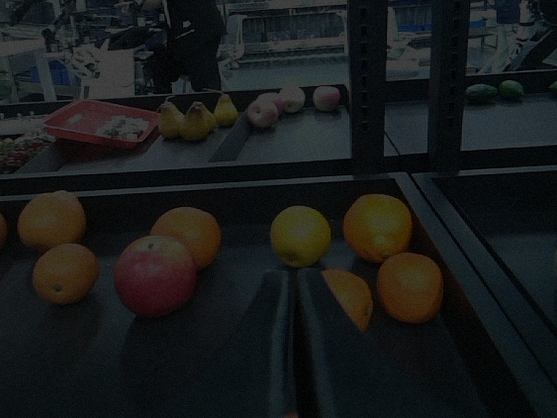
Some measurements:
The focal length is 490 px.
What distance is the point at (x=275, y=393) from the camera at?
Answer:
2.7 inches
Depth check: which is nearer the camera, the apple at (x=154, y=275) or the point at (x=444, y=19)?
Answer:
the apple at (x=154, y=275)
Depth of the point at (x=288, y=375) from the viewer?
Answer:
4.2 inches
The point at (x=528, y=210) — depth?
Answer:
30.8 inches
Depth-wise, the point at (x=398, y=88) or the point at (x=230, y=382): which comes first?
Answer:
the point at (x=230, y=382)
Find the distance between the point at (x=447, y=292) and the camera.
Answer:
21.2 inches
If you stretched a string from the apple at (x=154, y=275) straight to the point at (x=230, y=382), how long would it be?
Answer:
20.4 inches
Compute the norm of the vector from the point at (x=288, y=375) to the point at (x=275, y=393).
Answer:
1.5 inches
